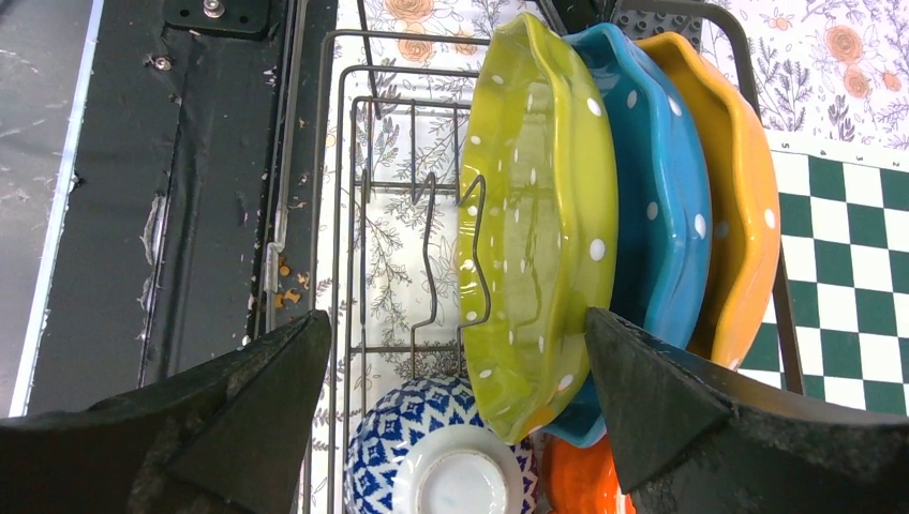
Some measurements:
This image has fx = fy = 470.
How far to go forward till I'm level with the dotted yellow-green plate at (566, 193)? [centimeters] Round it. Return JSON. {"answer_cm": 2}
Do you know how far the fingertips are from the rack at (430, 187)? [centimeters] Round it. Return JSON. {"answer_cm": 20}
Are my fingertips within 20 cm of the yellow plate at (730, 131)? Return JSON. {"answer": true}
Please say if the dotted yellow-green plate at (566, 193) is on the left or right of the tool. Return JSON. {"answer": "right"}
